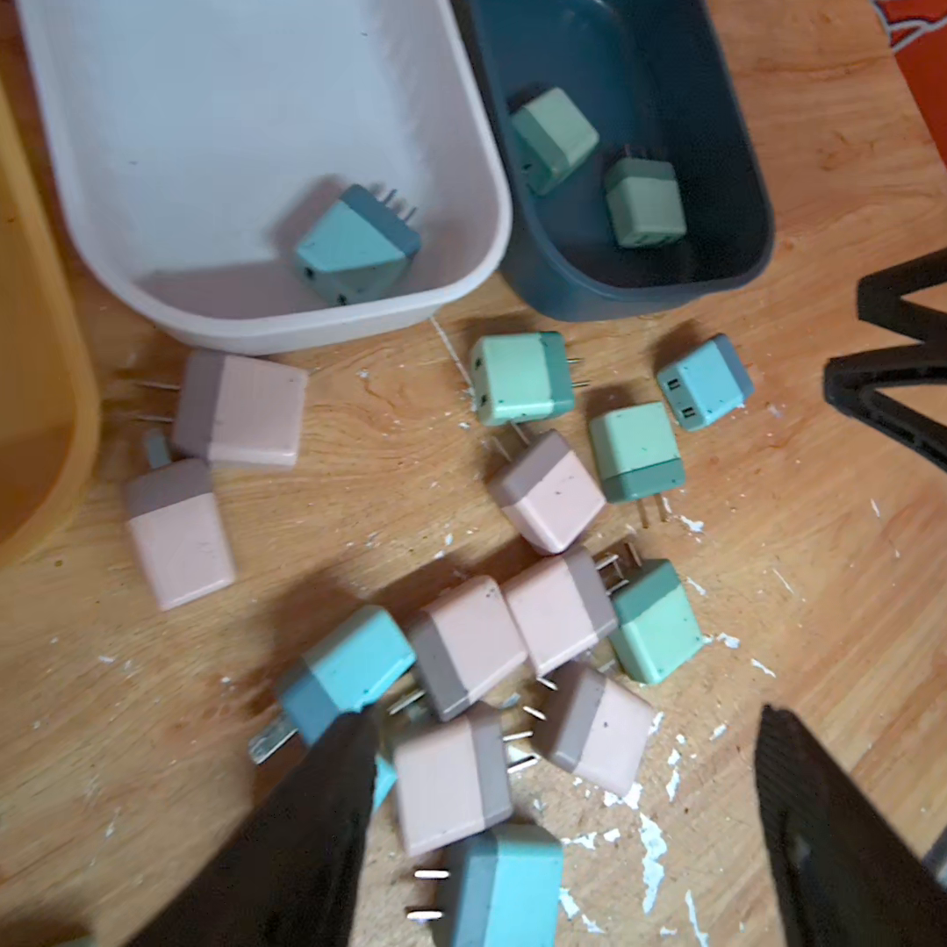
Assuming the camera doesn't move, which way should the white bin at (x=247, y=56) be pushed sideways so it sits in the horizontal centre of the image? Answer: Right
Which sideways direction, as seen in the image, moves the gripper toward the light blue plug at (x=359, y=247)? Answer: Left
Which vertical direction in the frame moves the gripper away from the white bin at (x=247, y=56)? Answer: Down
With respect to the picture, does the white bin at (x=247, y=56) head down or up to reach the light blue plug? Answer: Down
